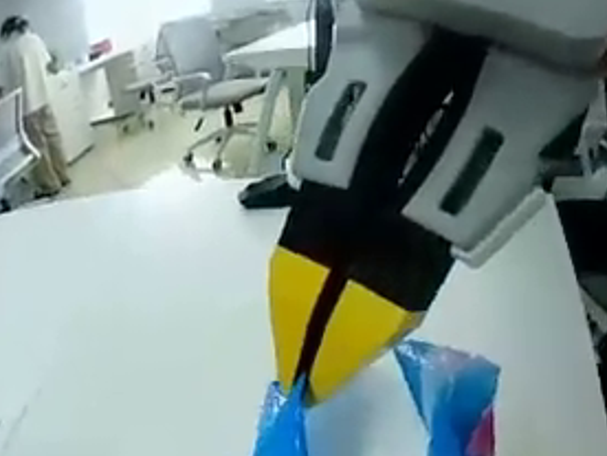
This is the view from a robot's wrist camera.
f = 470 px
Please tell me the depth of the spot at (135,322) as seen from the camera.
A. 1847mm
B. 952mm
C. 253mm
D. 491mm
D
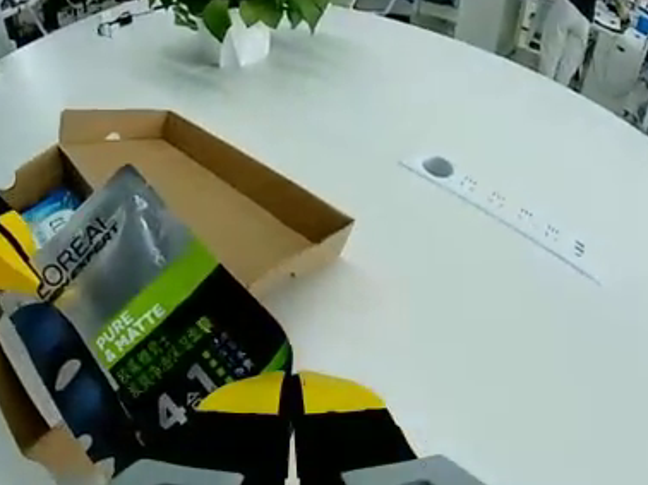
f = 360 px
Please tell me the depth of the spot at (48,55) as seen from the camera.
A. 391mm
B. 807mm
B
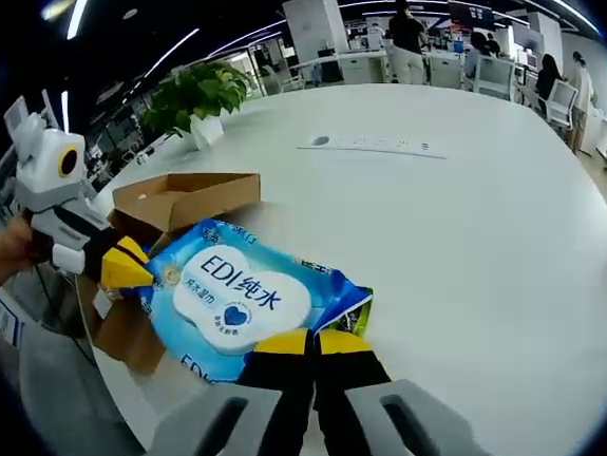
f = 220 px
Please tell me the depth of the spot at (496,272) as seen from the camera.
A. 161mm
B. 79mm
A
